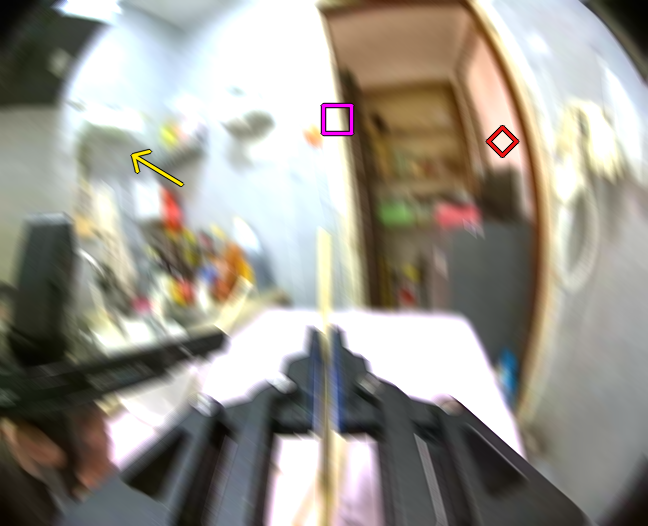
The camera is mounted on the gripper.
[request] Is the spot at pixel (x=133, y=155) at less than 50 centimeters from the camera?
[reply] Nope
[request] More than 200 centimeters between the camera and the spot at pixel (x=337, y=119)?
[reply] Nope
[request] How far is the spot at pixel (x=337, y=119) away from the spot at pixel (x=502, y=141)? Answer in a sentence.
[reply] The distance separating the spot at pixel (x=337, y=119) and the spot at pixel (x=502, y=141) is roughly 106.2 centimeters.
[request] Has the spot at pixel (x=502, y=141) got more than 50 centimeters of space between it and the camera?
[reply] Yep
